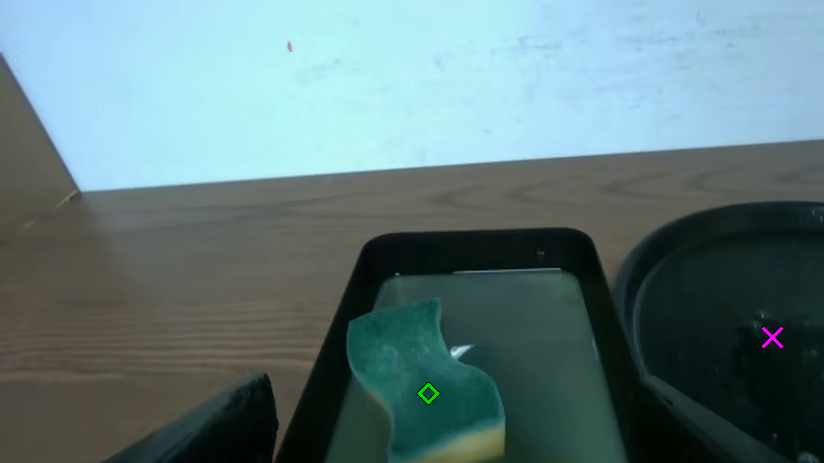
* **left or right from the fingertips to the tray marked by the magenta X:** Right
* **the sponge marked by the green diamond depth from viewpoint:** 25.9 centimetres
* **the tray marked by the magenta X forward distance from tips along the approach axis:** 17.7 centimetres
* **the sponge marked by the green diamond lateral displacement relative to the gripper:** 1.3 centimetres left
